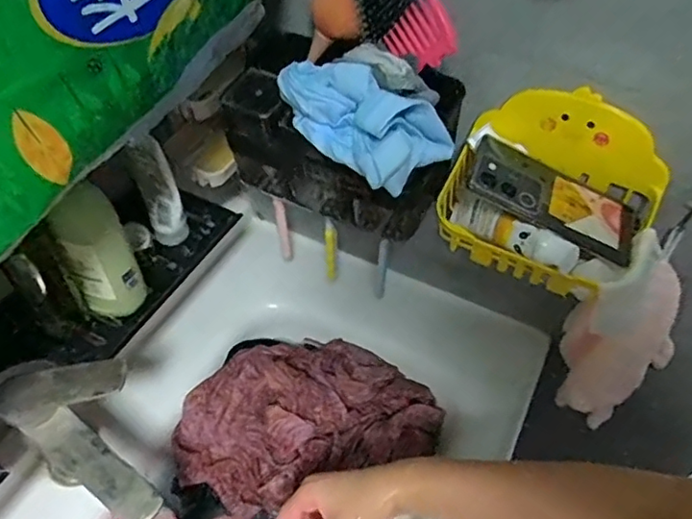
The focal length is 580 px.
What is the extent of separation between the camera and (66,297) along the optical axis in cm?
56.1

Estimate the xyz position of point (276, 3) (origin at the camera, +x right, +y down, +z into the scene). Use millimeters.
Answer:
(-71, -263, 591)

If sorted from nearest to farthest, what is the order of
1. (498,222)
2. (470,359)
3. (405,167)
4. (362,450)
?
(405,167), (498,222), (362,450), (470,359)

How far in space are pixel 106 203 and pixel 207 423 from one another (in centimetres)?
29.8

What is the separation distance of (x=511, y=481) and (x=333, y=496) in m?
0.150

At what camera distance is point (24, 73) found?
0.317 meters

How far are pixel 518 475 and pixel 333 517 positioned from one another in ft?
0.516

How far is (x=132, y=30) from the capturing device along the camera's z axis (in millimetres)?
359

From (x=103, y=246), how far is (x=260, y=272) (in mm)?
308

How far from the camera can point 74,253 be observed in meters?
0.533

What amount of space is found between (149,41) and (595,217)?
40.2cm

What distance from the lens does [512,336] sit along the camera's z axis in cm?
76.2

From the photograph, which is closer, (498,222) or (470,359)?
(498,222)

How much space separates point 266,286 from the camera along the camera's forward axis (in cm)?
80.4

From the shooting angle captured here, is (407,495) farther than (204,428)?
No

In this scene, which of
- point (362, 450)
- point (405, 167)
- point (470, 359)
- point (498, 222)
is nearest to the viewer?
point (405, 167)

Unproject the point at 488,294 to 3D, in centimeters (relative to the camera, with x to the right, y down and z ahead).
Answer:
(19.5, 4.8, 78.2)

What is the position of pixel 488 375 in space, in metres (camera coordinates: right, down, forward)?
(0.186, 0.151, 0.751)

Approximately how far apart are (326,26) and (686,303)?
0.476 meters

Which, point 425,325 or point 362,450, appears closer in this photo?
point 362,450

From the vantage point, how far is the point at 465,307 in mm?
786

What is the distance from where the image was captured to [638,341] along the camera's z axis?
0.650m

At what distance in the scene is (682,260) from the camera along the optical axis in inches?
22.78
